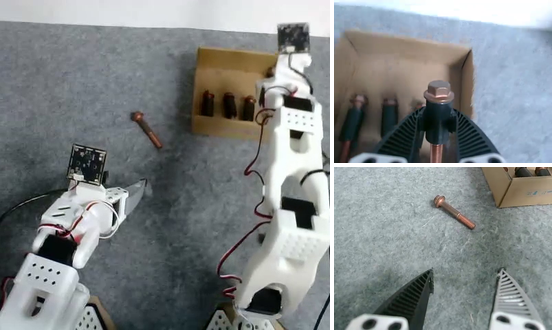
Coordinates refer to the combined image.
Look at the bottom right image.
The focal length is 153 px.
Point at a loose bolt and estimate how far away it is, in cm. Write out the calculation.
Pixel: (454, 211)
Endpoints: (435, 197), (470, 228)
Apparent span = √((470 − 435)² + (228 − 197)²) = 47 px
Physical span ≈ 7.4 cm
Distance from the camera = focal length × physical span ÷ apparent span = 153 × 7.4 ÷ 47 = 24.1 cm
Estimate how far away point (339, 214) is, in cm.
23.7
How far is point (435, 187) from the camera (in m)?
0.271
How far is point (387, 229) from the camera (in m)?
0.224
